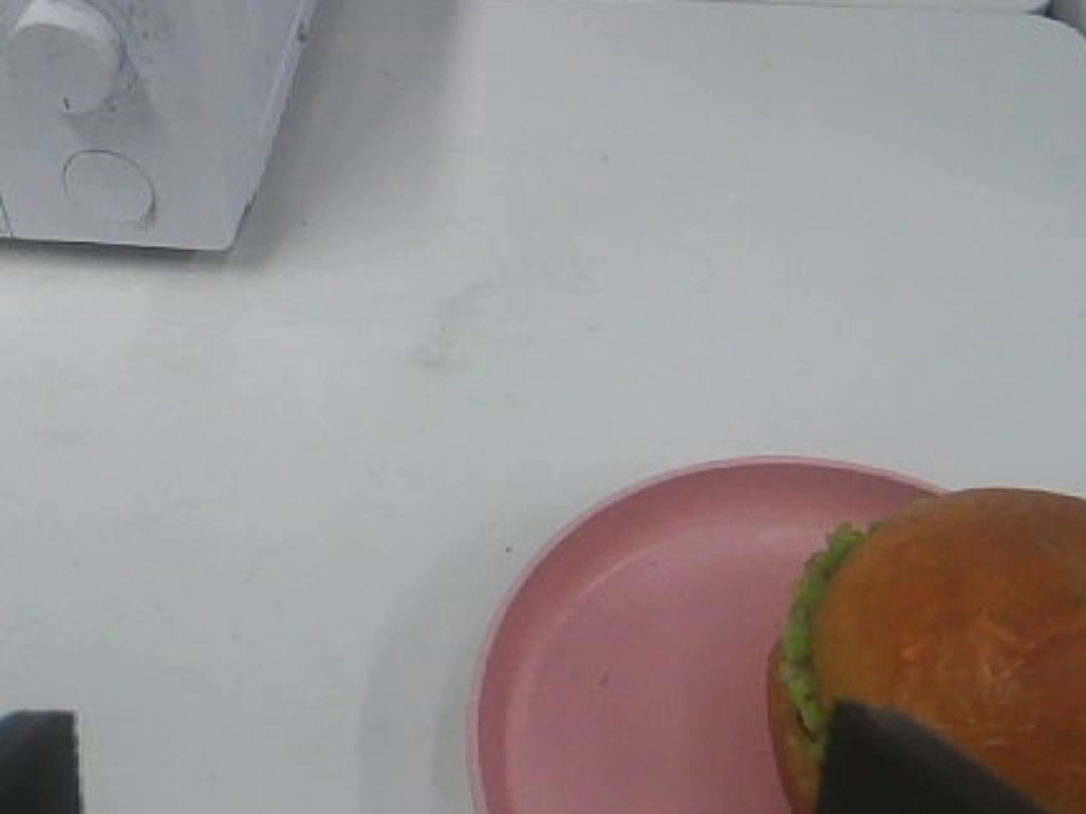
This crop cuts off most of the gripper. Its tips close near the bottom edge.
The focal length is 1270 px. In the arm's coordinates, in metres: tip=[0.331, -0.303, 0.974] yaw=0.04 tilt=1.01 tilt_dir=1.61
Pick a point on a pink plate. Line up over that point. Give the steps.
Pink plate: pixel (652, 751)
Where the gripper would land: below the picture
Offset right in the picture ~ 0.070 m
Offset up in the picture ~ 0.114 m
Picture right, in the arm's axes = (cos(yaw), sin(yaw)) = (cos(0.04), sin(0.04)) = (0.999, 0.040)
Picture up, in the arm's axes = (-sin(yaw), cos(yaw)) = (-0.040, 0.999)
Move = offset right * picture right + offset up * picture up = 0.070 * (0.999, 0.040) + 0.114 * (-0.040, 0.999) = (0.065, 0.117) m
Target = tip + move = (0.331, -0.303) + (0.065, 0.117) = (0.396, -0.186) m
Length of the move = sqrt(0.065**2 + 0.117**2) = 0.134 m
Lined up before the move (within 0.02 m)? 0.134 >= 0.02, so no
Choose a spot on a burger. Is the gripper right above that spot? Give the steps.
Burger: pixel (1018, 662)
Where the gripper would land: below the picture
Offset right in the picture ~ 0.134 m
Offset up in the picture ~ 0.090 m
Picture right, in the arm's axes = (cos(yaw), sin(yaw)) = (cos(0.04), sin(0.04)) = (0.999, 0.040)
Picture up, in the arm's axes = (-sin(yaw), cos(yaw)) = (-0.040, 0.999)
Move = offset right * picture right + offset up * picture up = 0.134 * (0.999, 0.040) + 0.090 * (-0.040, 0.999) = (0.130, 0.095) m
Target = tip + move = (0.331, -0.303) + (0.130, 0.095) = (0.461, -0.208) m
Length of the move = sqrt(0.130**2 + 0.095**2) = 0.161 m
Lined up (within 0.02 m)? 0.161 >= 0.02, so no
